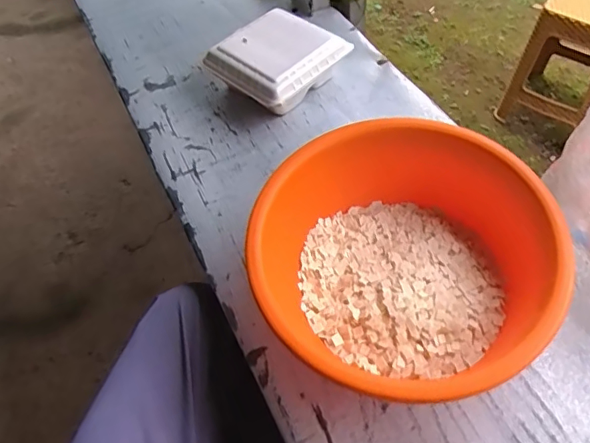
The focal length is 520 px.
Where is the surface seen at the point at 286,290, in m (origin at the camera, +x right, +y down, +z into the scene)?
(-0.008, 0.067, 0.520)

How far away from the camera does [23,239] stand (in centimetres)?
178.2

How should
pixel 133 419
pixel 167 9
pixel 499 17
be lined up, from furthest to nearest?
pixel 499 17
pixel 167 9
pixel 133 419

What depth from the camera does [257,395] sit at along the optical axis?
1.907ft

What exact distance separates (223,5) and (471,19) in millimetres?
1632

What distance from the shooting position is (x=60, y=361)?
5.060 ft

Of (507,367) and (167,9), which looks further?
(167,9)

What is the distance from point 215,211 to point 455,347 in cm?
35.6

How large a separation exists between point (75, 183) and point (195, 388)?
1.524m

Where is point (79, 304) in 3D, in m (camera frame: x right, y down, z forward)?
(-0.617, 0.236, 1.559)

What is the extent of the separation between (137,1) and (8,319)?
1.013m

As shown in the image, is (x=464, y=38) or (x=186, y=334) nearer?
(x=186, y=334)

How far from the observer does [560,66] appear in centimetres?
193.0

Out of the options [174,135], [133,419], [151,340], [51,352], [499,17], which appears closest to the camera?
[133,419]

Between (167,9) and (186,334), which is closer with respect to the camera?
(186,334)

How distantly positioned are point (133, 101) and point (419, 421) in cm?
66.1

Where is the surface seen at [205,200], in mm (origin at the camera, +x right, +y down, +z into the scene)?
(-122, -30, 725)

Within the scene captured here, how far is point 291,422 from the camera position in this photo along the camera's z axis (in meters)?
0.546

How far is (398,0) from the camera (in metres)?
2.396

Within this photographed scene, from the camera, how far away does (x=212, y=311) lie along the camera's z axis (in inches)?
26.46

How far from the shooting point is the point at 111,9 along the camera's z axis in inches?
41.57

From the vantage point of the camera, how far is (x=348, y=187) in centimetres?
63.2

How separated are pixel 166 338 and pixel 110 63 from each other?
1.824 ft
